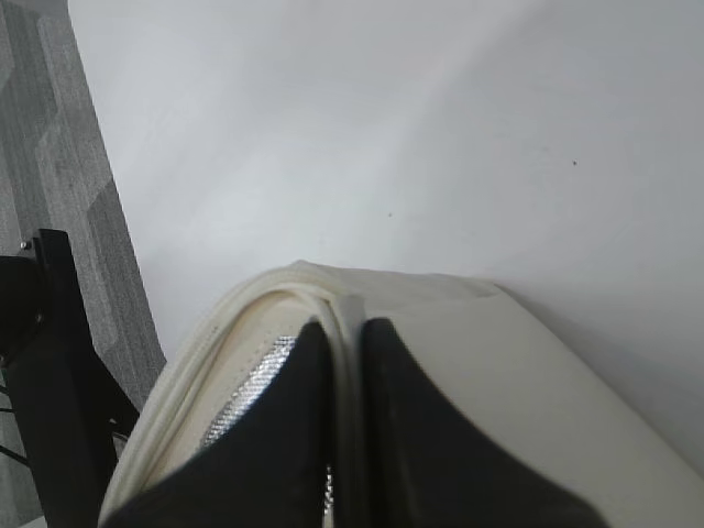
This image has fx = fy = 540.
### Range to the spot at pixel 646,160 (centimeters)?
It's about 17.7 centimeters away.

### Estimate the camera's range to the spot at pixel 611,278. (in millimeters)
The depth is 181 millimeters.

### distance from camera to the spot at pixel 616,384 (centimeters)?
17.7 centimeters or so.

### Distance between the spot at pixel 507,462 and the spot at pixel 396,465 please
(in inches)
roughly 0.5 inches

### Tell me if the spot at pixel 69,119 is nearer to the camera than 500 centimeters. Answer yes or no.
Yes

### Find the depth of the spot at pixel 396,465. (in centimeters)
It's roughly 6.6 centimeters from the lens.

